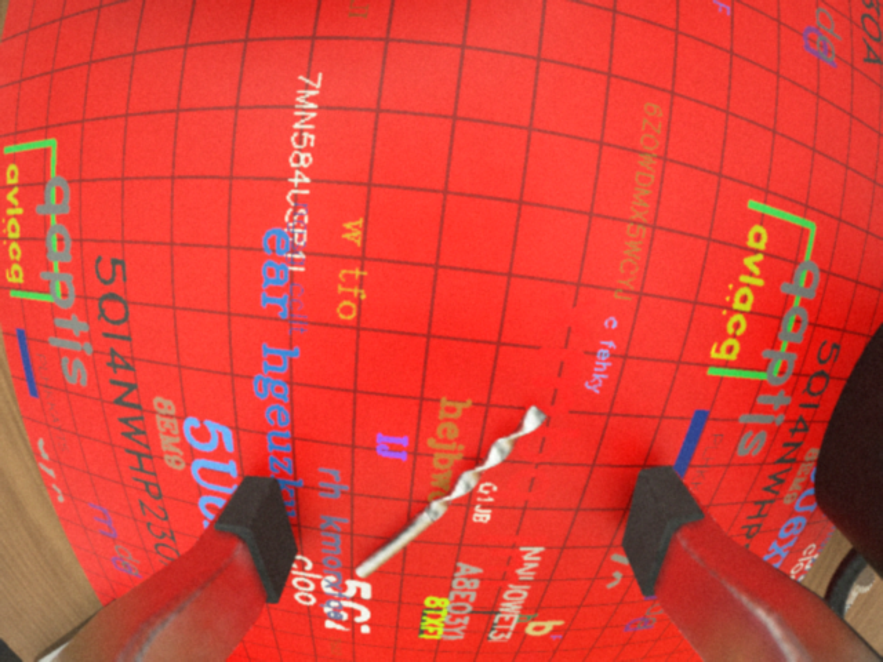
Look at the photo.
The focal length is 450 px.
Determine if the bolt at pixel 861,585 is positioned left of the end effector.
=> No.
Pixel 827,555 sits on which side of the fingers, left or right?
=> right
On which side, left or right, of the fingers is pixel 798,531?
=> right
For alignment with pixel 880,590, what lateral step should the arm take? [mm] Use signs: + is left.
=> -251
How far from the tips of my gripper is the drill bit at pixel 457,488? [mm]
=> 10
